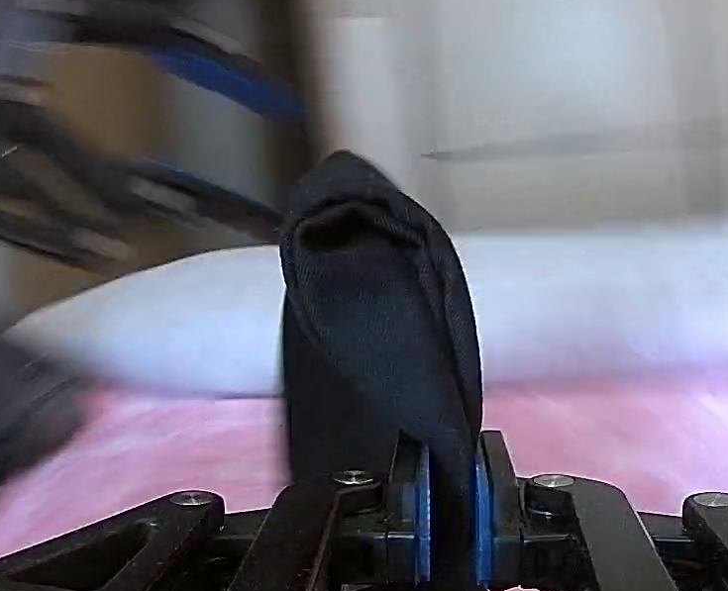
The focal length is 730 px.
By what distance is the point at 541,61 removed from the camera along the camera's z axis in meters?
2.207

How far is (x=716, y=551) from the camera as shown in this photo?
0.072m

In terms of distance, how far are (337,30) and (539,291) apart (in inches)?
70.03

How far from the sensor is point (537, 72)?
7.284ft

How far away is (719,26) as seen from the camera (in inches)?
78.23

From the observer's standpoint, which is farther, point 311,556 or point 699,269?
point 699,269

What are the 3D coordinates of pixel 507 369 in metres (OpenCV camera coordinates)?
(0.155, 0.081, 0.793)

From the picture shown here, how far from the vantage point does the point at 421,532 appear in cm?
9.2

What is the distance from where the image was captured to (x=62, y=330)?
3.541ft

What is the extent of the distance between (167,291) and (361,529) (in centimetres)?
102.7

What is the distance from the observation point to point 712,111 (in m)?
2.067

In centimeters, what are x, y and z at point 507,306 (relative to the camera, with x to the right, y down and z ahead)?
(17.1, 1.3, 87.5)

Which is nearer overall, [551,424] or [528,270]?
[551,424]

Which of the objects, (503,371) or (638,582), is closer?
(638,582)

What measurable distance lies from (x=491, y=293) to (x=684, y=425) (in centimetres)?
34.7

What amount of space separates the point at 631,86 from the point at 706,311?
1564 mm

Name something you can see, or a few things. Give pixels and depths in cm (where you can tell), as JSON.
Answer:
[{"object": "white pillow", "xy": [256, 327], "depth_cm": 98.4}, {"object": "black cloth", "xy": [384, 317]}, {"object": "brown door", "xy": [93, 112]}]

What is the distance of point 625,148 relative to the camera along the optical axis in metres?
2.193
